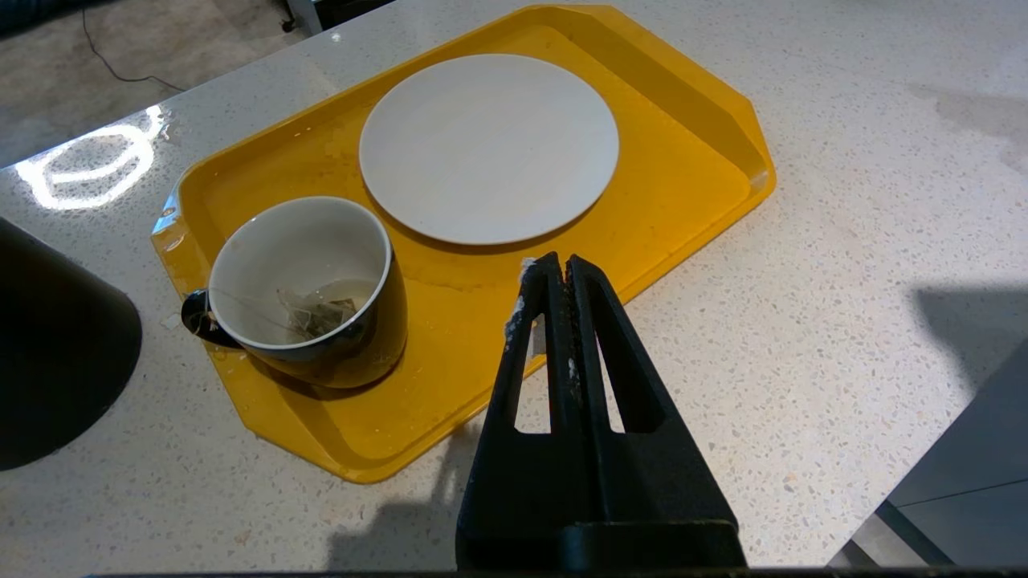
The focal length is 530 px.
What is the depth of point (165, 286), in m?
0.371
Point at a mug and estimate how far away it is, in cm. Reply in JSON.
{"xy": [312, 246], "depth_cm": 30.3}
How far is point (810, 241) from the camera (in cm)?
38.4
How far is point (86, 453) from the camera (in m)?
0.310
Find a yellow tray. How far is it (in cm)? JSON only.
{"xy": [694, 175], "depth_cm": 41.6}
